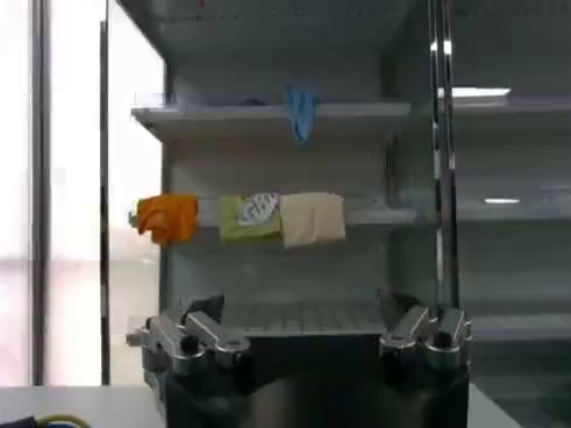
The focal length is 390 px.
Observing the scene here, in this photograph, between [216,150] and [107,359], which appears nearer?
[107,359]

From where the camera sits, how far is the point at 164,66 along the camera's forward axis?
160.6 centimetres

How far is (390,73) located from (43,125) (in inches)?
63.54

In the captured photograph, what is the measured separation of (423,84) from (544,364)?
113.7 centimetres

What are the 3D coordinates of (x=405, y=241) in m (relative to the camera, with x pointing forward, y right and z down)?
(1.410, 0.442, 0.101)

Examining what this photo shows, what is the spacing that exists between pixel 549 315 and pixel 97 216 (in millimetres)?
1901

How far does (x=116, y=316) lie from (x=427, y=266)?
3.379 ft

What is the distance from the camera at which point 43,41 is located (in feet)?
6.13

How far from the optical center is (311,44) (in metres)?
1.56

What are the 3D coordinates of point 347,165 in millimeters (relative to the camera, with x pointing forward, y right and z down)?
(1579, 253, -197)

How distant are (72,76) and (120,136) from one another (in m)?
0.95

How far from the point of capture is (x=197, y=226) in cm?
119.3

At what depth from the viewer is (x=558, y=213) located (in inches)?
46.75

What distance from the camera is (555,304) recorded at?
1.44 metres

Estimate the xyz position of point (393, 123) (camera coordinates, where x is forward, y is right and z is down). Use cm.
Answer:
(133.4, 37.6, -31.2)

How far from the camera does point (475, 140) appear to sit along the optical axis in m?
1.54

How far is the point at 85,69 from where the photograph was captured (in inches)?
73.77

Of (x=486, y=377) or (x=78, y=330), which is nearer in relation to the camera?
(x=486, y=377)

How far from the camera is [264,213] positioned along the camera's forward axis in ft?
3.86

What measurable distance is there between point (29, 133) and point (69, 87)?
0.29 m

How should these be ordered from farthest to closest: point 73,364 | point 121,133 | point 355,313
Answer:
point 73,364
point 355,313
point 121,133

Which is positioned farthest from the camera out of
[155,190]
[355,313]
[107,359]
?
[155,190]

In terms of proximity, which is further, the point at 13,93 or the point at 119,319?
the point at 13,93
